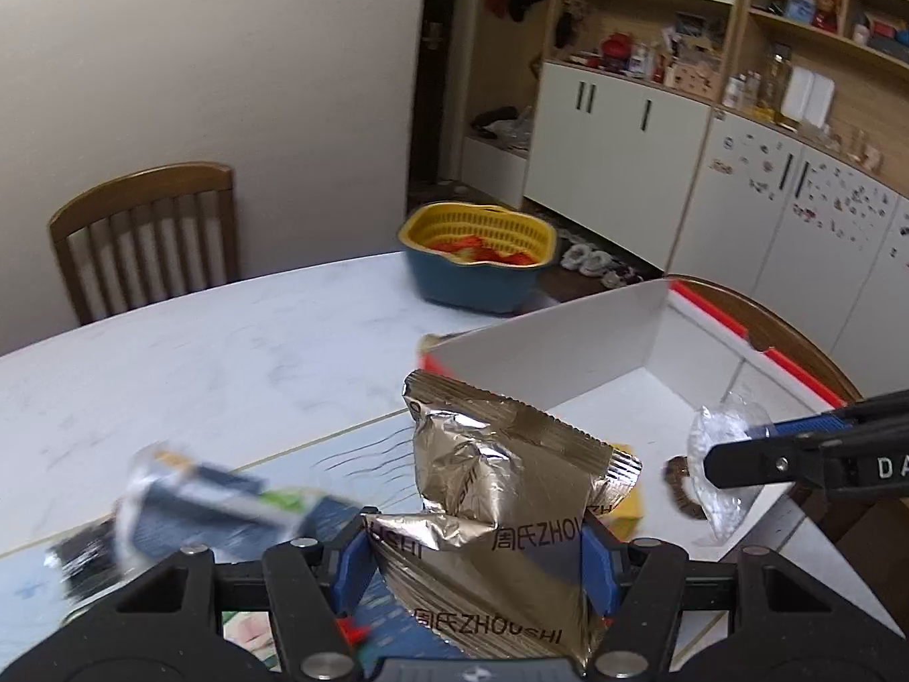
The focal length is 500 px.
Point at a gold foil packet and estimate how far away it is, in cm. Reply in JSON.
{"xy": [486, 566], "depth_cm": 12.3}
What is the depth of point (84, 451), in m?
0.342
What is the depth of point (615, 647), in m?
0.065
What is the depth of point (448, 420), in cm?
14.6
